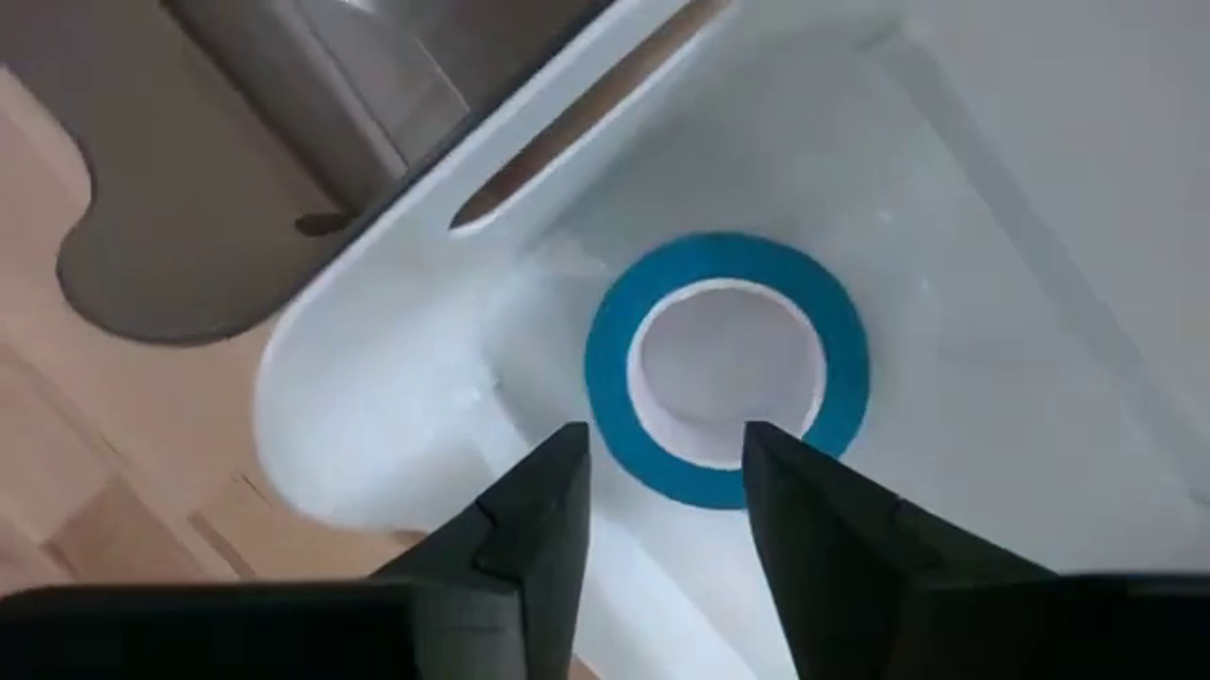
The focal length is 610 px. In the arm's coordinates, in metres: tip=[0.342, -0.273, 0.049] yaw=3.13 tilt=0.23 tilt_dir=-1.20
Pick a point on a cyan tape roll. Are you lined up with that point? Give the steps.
Cyan tape roll: at (728, 369)
Spot straight below the gripper: (671, 389)
Offset right in the image ≈ 0.014 m
Offset up in the image ≈ 0.005 m
Image right, in the arm's axes = (cos(yaw), sin(yaw)) = (cos(3.13), sin(3.13)) = (-1.000, 0.012)
Image up, in the arm's axes = (-sin(yaw), cos(yaw)) = (-0.012, -1.000)
Move = offset right · image right + offset up · image up = 0.014 · (-1.000, 0.012) + 0.005 · (-0.012, -1.000) = (-0.014, -0.005) m
Goal = tip + move = (0.342, -0.273) + (-0.014, -0.005) = (0.328, -0.278) m
Length of the move = √((-0.014)² + (-0.005)²) = 0.015 m
Lined up (within 0.02 m)? 0.015 < 0.02, so yes
